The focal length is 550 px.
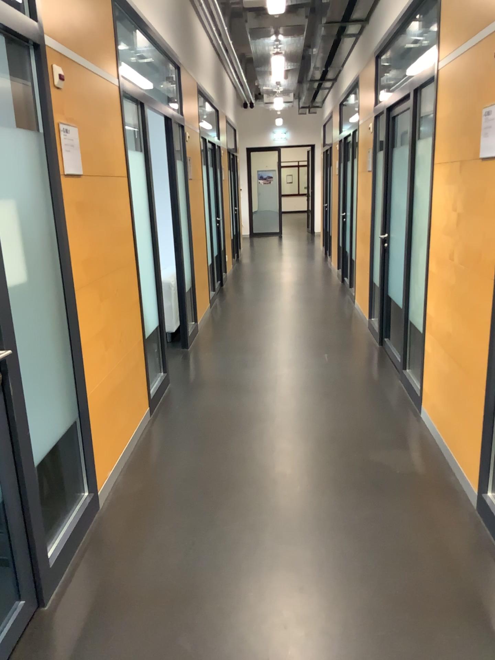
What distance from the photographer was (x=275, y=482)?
2.85m

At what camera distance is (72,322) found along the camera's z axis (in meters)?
2.38

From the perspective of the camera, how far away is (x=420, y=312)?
3.62 meters

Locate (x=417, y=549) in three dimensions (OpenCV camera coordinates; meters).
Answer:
(0.72, 0.95, 2.29)

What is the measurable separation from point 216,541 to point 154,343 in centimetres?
213

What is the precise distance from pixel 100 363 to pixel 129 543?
871 mm

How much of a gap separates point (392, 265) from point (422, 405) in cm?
151

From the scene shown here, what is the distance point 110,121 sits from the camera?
112 inches

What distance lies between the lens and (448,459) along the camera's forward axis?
2904 mm

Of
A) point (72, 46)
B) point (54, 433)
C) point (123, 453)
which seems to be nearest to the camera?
point (54, 433)

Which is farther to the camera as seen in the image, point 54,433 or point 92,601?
point 54,433

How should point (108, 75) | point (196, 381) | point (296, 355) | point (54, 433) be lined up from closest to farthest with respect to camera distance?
point (54, 433), point (108, 75), point (196, 381), point (296, 355)

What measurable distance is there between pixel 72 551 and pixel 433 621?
1.46m

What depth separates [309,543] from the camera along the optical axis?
7.71ft

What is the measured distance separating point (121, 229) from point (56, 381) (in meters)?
1.11

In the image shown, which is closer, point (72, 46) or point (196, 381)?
point (72, 46)

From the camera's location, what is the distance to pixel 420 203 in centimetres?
358

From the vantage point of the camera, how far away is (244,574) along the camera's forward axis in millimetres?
2180

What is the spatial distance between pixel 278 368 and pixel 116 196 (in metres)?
2.15

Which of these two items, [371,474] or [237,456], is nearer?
[371,474]

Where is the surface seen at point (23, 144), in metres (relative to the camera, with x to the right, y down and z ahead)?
(-0.84, -0.67, 2.05)

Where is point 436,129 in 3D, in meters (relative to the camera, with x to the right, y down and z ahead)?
(0.96, -0.98, 2.76)

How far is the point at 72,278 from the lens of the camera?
7.87ft
